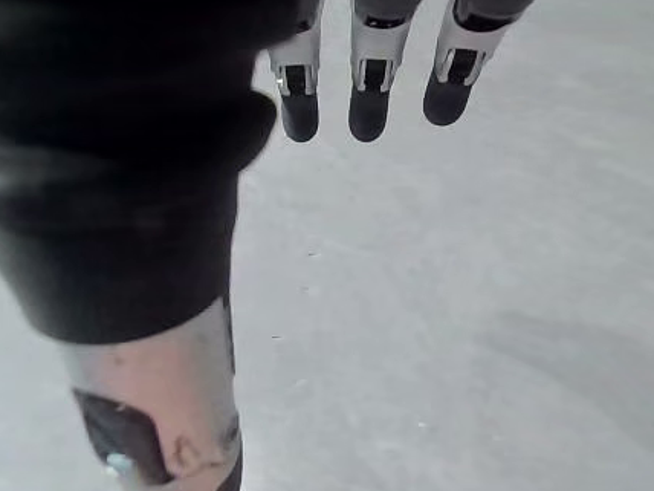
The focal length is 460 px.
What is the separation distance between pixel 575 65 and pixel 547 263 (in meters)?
0.310

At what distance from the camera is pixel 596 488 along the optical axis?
0.217 metres

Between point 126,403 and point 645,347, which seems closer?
point 126,403

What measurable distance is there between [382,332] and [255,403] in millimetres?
81

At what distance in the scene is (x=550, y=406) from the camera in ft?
0.793

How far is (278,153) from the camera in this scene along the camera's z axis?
1.215 feet

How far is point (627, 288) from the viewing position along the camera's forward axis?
0.299 meters

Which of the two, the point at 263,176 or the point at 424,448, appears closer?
the point at 424,448

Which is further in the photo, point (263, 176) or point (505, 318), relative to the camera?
point (263, 176)

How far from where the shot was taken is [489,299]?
0.285 meters

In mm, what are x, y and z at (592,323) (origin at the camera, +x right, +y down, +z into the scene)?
(154, 46, 279)

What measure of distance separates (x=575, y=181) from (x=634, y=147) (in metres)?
0.085

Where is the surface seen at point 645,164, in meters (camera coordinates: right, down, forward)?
(0.259, -0.066, 0.393)

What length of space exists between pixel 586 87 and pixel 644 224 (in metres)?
0.198

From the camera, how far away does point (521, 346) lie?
26.4 cm

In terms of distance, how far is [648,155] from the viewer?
40.2 cm

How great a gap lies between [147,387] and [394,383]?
18.8 centimetres

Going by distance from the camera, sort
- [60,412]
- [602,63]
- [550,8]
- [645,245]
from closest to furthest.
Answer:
[60,412]
[645,245]
[602,63]
[550,8]

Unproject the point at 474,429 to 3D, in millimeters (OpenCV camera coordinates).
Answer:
(72, 90, 230)

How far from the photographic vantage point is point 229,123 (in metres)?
0.057

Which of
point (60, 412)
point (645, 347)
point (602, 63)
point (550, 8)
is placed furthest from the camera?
point (550, 8)

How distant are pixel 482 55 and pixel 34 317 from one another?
0.132 m

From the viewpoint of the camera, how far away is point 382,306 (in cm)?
27.6
